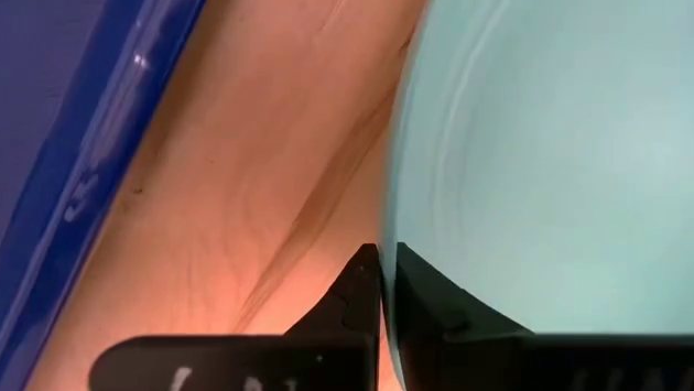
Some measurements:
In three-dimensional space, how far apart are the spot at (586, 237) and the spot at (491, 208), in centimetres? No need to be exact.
Around 5 cm.
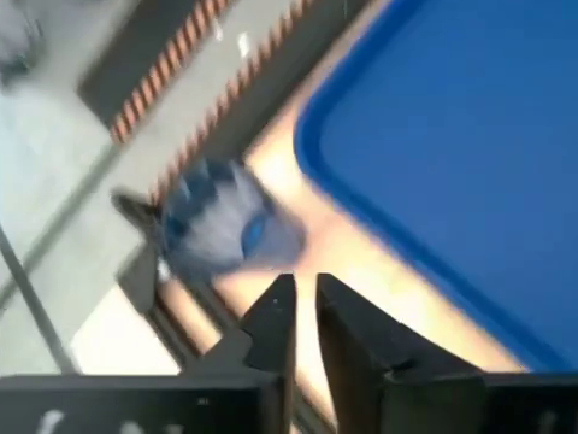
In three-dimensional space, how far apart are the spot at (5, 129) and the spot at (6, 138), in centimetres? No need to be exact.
Around 6 cm.
